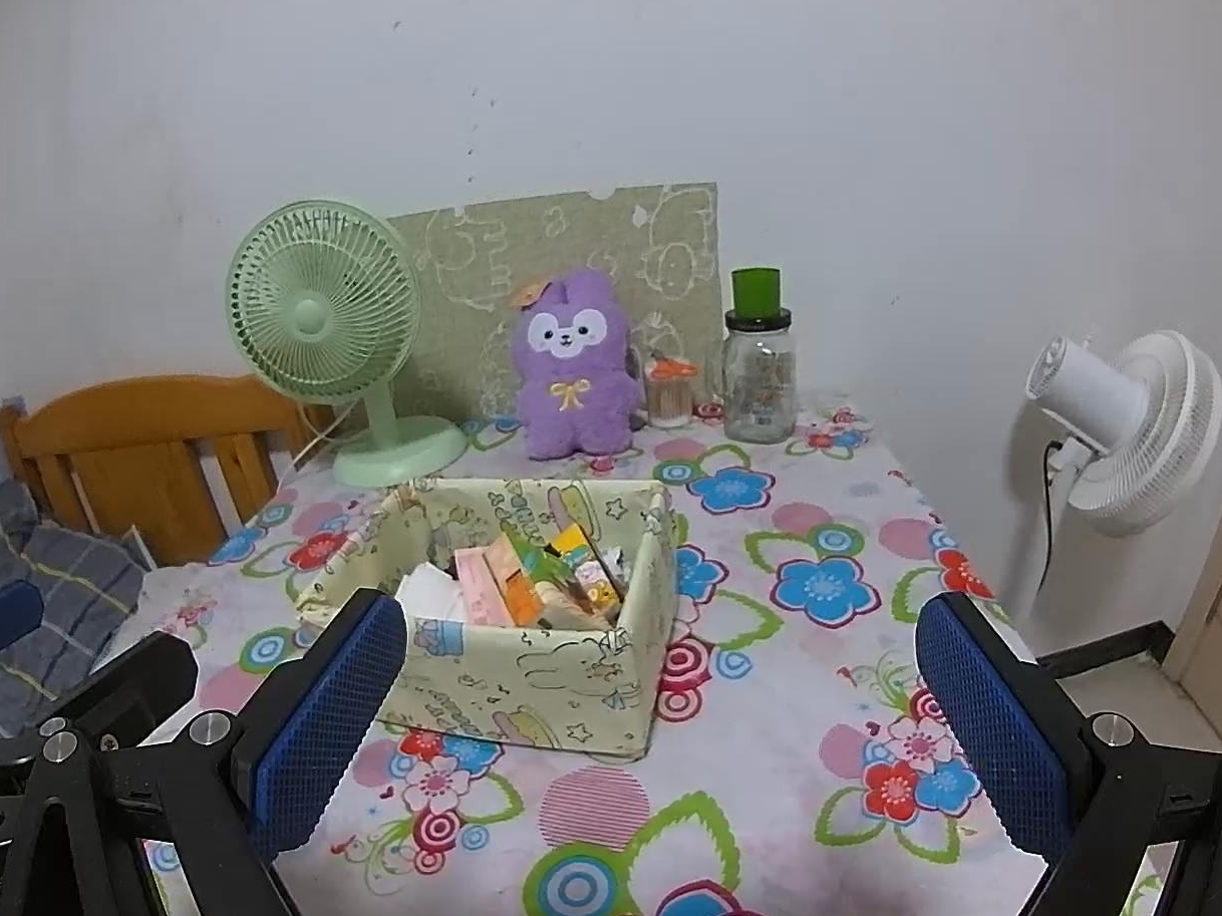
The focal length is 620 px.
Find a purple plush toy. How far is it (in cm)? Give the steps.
Pixel: (577, 395)
Edges: (517, 371), (625, 357)
Apparent size = √((625 - 517)² + (371 - 357)²) = 109 px
True size ≈ 12.3 cm
Distance = focal length × true size / apparent size = 620 × 12.3 / 109 = 70.0 cm
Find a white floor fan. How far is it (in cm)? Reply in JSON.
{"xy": [1141, 417], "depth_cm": 60.0}
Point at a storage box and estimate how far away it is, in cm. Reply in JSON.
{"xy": [566, 689], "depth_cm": 28.2}
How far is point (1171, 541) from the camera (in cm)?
93.0
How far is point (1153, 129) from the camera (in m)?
0.647
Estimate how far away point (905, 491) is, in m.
0.551
